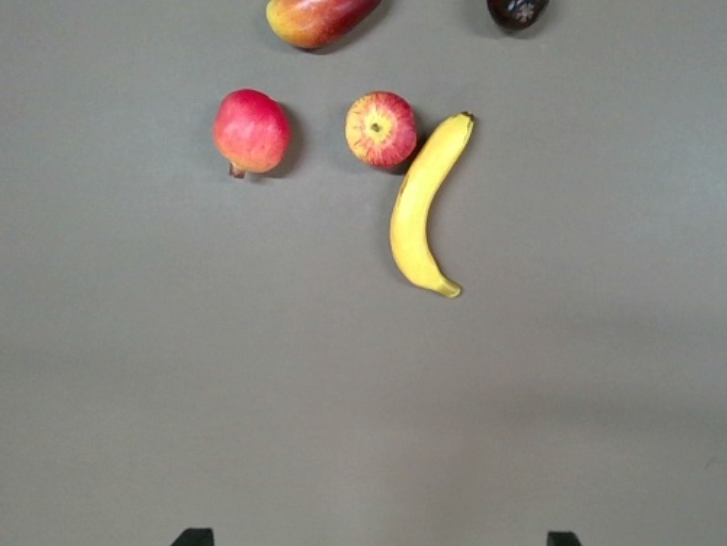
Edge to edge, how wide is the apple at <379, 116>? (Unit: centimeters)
7.0 cm

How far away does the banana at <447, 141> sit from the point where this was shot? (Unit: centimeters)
57.1 cm

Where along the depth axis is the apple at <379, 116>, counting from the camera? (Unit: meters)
0.544 m

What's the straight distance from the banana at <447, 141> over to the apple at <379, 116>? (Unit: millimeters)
74 mm

